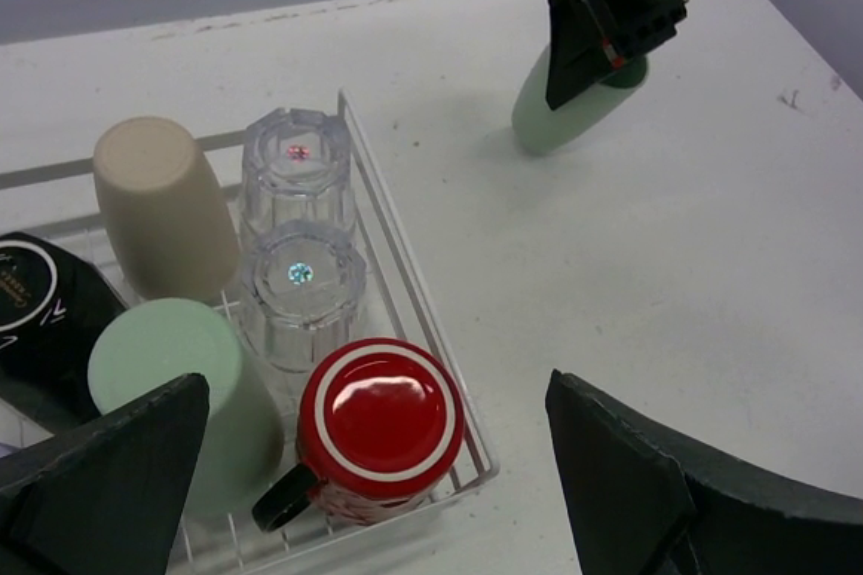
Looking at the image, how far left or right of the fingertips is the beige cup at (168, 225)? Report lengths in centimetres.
11.8 centimetres to the left
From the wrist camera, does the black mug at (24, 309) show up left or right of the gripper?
Left
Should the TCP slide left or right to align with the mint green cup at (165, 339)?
Left
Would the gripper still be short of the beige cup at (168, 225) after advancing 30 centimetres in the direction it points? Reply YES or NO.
NO
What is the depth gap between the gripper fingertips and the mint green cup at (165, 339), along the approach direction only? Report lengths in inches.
About 2.8 inches
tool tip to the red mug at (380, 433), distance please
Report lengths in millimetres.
About 133 millimetres
